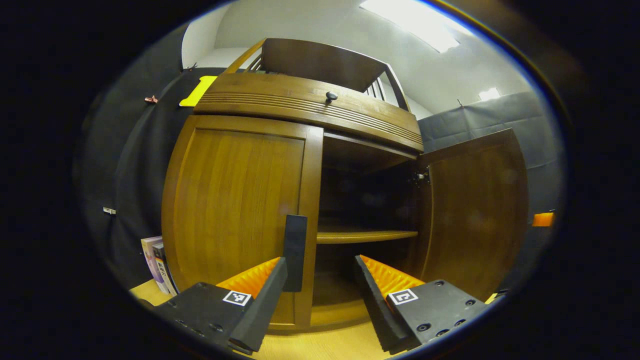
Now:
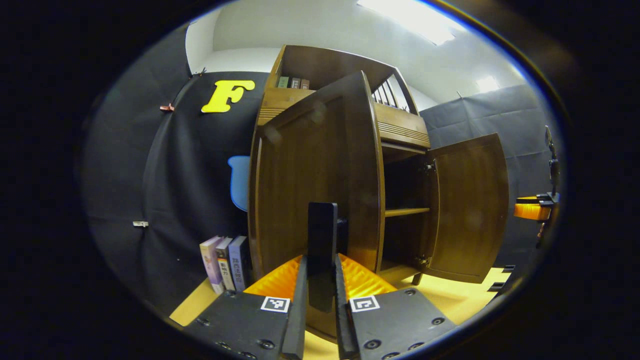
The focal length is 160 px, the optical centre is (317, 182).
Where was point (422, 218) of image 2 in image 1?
[408, 242]
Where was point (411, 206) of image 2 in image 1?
[394, 228]
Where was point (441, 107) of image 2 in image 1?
[439, 116]
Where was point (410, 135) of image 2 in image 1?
[400, 133]
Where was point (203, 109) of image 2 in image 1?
[181, 102]
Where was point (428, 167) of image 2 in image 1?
[420, 177]
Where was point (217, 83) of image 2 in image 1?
[201, 78]
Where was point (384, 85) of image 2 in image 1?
[373, 84]
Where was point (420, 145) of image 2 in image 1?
[411, 147]
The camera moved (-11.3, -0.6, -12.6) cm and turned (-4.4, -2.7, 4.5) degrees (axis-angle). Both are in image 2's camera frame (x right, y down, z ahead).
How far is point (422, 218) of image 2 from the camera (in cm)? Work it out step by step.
Same point in image 1: (408, 242)
Lens distortion: too large to triangulate
Depth ≈ 50.8 cm
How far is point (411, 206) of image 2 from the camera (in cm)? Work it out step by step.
Same point in image 1: (394, 228)
Lens distortion: too large to triangulate
Depth ≈ 57.5 cm
